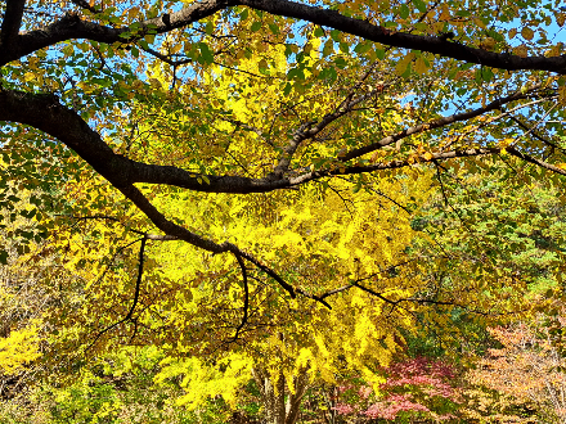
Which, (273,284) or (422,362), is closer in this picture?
(273,284)

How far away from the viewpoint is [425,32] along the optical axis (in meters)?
3.16

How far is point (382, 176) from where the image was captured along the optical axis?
704 cm

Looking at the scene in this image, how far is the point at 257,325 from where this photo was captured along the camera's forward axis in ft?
21.5

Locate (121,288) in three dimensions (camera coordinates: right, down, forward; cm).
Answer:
(-221, 105, 755)

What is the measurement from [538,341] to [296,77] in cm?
1705

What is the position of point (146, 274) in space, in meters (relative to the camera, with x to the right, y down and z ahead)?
(-1.79, 0.82, 7.20)

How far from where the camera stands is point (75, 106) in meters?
4.86

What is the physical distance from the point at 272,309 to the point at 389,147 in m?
2.70

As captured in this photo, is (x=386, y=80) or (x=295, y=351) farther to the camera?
(x=295, y=351)

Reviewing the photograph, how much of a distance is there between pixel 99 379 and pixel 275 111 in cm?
1158

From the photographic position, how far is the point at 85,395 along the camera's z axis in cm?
1602

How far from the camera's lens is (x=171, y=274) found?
417 inches

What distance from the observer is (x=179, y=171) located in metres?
4.40

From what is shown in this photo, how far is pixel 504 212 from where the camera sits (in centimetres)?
734

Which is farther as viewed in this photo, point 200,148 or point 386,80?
point 386,80

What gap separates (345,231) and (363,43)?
6.65 metres

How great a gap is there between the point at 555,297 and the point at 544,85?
2.37m

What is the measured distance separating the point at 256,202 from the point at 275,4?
551cm

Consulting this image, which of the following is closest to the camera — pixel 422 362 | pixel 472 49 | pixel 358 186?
pixel 472 49

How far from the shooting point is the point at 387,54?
21.9ft

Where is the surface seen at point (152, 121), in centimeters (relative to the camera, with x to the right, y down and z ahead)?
(-162, -112, 690)

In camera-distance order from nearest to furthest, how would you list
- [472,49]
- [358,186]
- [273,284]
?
[472,49] → [358,186] → [273,284]
